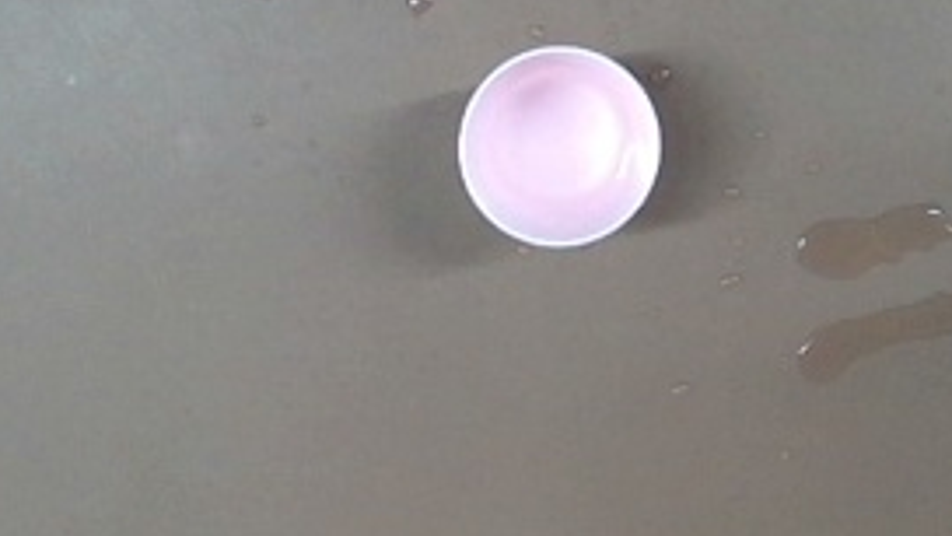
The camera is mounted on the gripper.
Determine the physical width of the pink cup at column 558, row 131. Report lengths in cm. For the pink cup at column 558, row 131, the width is 8.1 cm.
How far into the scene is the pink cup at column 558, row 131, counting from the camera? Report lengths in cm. From the lens, the pink cup at column 558, row 131 is about 56.4 cm away.
